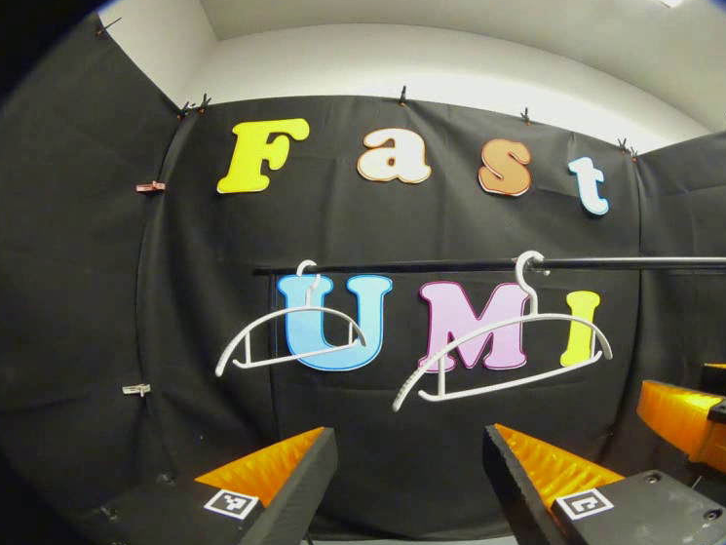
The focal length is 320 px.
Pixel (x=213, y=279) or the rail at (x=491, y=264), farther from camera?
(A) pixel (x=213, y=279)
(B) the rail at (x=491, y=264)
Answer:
A
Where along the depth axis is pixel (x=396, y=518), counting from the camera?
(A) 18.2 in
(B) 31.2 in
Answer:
B
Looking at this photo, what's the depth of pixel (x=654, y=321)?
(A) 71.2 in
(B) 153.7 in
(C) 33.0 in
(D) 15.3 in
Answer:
C
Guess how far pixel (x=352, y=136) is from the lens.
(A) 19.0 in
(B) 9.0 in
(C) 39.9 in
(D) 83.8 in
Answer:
C
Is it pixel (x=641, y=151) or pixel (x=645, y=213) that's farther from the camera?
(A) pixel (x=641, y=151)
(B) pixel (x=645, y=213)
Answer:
A
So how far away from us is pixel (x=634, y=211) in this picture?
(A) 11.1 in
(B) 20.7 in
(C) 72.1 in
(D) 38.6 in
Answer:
D
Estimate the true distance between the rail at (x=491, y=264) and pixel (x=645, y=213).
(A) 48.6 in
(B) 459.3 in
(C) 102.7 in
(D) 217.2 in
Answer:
A
